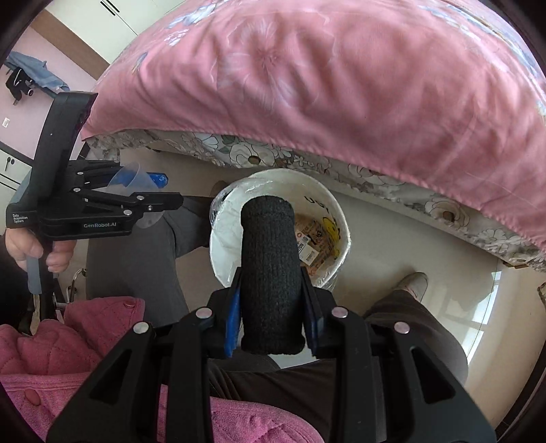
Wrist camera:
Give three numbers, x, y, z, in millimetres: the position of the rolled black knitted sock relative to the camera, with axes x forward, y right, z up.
[98, -1, -24]
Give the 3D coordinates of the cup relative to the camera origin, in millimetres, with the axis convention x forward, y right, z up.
[187, -147, 50]
